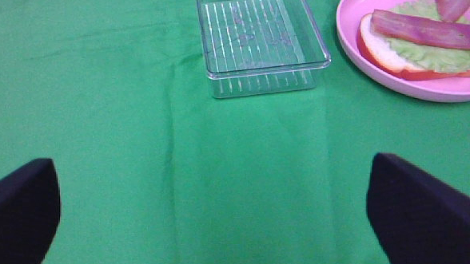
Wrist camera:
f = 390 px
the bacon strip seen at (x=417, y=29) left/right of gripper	right
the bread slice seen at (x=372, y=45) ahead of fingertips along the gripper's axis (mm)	342
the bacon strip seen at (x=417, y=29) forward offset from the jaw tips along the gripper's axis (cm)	35
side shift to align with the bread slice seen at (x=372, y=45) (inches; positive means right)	+8
